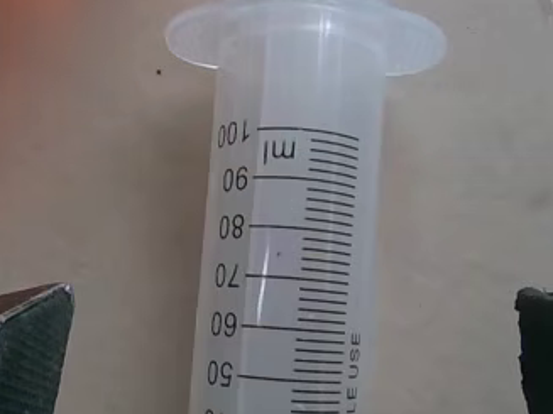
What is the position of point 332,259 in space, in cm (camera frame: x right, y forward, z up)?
(1.0, 12.7, -1.0)

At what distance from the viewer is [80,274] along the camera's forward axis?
151 mm

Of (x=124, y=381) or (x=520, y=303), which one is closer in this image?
(x=520, y=303)

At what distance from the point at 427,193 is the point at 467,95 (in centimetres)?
2.6

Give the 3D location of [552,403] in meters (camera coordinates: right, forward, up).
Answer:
(0.037, 0.091, -0.027)

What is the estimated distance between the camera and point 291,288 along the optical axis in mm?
125

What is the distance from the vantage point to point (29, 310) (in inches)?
3.29

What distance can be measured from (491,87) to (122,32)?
0.09m

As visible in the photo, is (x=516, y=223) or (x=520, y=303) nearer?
(x=520, y=303)

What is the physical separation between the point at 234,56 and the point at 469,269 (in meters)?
0.07

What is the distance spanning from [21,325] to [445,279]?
101mm

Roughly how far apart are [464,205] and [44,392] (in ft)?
0.35

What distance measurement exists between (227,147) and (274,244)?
0.073ft

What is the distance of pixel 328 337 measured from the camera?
124 mm

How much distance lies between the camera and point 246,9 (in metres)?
0.14

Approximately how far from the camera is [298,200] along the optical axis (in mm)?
127

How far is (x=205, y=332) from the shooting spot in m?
0.13

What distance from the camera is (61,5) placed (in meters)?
0.17

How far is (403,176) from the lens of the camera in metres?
0.16

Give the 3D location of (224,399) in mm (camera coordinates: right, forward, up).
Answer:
(-10, 123, -36)
